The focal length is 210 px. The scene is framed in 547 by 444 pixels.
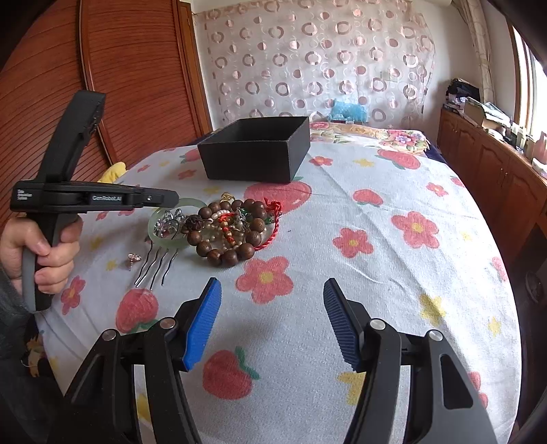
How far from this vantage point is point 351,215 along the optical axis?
201 millimetres

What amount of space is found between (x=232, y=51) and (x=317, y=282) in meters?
2.380

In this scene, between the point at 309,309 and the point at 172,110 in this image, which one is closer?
the point at 309,309

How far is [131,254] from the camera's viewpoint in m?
0.183

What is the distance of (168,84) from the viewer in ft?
3.028

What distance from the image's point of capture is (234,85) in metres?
1.829

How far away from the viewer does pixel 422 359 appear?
53mm

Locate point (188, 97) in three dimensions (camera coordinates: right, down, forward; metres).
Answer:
(-0.557, -0.889, 1.119)

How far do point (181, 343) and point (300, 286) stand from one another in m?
0.103

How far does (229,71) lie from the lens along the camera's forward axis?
1.719 m

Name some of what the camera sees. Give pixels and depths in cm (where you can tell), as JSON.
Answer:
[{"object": "wooden panel", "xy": [136, 85], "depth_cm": 72.1}, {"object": "small flower earring", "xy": [134, 258], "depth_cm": 18.3}, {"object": "wooden bead bracelet", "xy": [205, 246]}, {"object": "black open box", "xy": [246, 164], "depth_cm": 25.4}, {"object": "silver hair comb", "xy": [167, 222], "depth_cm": 21.1}, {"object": "pale green bangle", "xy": [164, 240]}]

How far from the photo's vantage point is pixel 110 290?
16.1cm

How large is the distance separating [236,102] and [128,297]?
91.95 inches

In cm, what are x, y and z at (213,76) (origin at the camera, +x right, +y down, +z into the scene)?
(-64.8, -168.1, 178.5)

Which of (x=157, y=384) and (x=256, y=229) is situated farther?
(x=256, y=229)

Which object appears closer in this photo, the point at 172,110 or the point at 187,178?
the point at 187,178

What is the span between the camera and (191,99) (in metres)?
1.149

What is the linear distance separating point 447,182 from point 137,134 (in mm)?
1213
